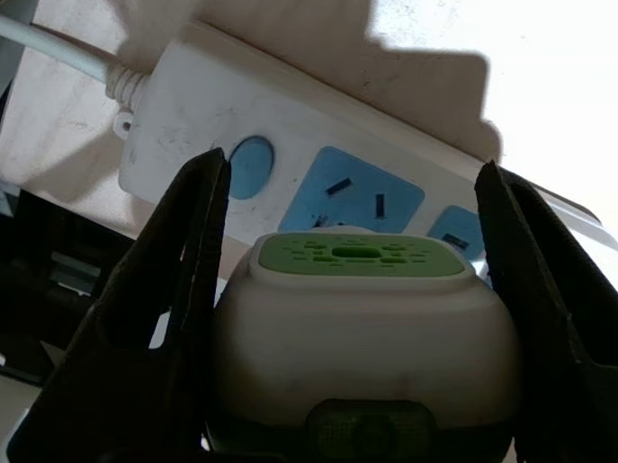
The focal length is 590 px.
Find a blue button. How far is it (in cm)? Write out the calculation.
Location: (252, 167)
Endpoints: (251, 137), (253, 196)
Size in the image = sqrt((253 - 251)^2 + (196 - 137)^2) = 59 px
Physical size ≈ 2.1 cm
Depth = focal length * physical size / size in the image = 590 * 2.1 / 59 = 21.0 cm
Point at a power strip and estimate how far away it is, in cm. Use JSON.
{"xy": [193, 98], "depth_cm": 19.6}
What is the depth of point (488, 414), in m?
0.078
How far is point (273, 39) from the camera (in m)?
0.207
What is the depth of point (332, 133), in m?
0.198
